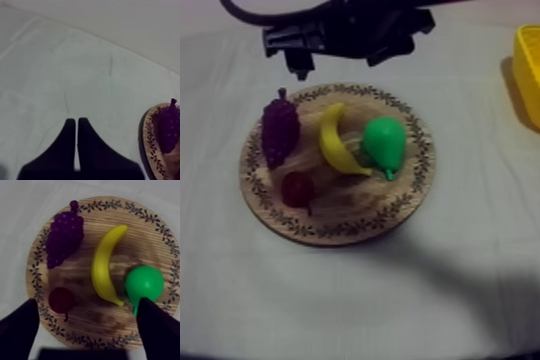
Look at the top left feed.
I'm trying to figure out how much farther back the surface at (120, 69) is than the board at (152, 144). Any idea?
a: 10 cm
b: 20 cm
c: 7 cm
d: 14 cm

b

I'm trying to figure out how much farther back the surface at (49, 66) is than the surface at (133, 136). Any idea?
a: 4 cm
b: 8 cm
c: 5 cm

b

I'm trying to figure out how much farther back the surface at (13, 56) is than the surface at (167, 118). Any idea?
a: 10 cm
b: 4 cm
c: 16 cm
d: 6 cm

d

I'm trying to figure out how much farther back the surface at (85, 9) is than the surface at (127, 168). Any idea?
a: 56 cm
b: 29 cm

a

